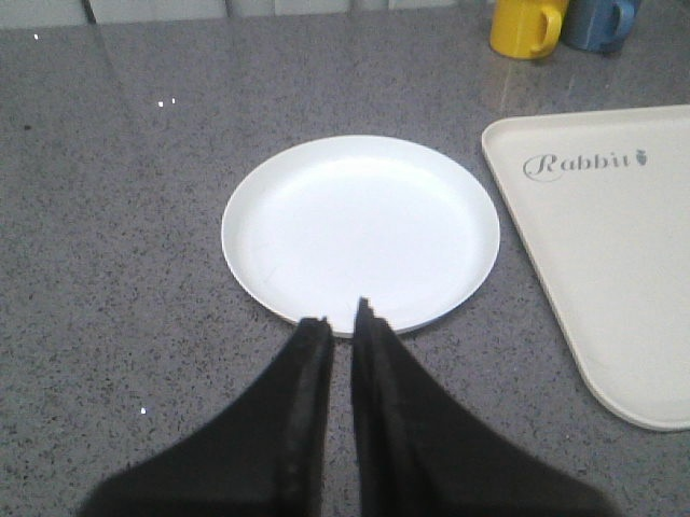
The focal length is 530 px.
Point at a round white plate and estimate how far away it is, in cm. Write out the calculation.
Position in the image: (341, 220)
Edges: (222, 245), (498, 223)
Size in the image = √((498 − 222)² + (245 − 223)²) = 277 px
Actual size ≈ 18.1 cm
Depth = focal length × actual size ÷ size in the image = 530 × 18.1 ÷ 277 = 34.6 cm
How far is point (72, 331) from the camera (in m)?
0.320
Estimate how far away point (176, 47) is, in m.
0.573
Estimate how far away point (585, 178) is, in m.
0.400
